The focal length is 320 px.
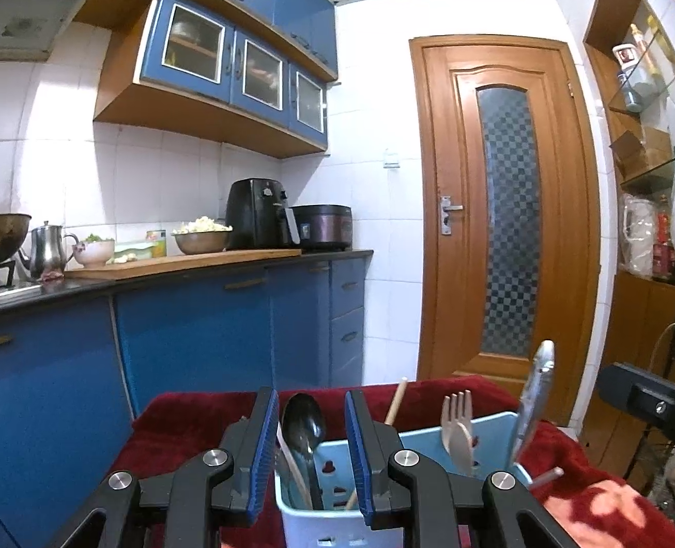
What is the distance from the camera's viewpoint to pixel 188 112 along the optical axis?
3.045 feet

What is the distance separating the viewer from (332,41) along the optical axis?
56.78 inches

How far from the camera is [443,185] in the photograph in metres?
1.391

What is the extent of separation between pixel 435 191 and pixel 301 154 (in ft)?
2.408

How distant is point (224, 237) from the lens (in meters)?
0.973

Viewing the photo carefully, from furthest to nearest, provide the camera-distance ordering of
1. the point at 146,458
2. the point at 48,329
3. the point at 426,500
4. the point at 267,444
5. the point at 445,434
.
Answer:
the point at 48,329 > the point at 146,458 > the point at 445,434 > the point at 267,444 > the point at 426,500

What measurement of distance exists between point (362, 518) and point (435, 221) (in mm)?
1415

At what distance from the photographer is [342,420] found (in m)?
0.401

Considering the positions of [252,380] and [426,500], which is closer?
[426,500]

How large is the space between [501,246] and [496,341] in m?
0.441

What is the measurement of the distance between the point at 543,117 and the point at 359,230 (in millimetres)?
1112

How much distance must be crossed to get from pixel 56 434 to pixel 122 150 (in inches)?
37.47

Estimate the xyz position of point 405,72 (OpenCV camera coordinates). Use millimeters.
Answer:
(363, -1050, 1389)

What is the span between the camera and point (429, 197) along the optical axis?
56.06 inches

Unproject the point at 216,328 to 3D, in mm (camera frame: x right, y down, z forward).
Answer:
(-287, 125, 711)

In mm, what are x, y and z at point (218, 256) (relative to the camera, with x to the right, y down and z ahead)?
(-268, -44, 692)

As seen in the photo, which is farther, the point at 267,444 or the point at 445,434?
the point at 445,434

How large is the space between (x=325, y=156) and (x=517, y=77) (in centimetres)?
110.2

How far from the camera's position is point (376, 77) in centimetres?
145.4

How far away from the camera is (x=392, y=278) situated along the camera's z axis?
154.3cm

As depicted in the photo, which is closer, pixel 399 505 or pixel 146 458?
pixel 399 505

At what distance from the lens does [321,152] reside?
5.287 feet

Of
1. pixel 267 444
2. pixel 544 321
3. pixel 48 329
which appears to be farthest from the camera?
pixel 544 321
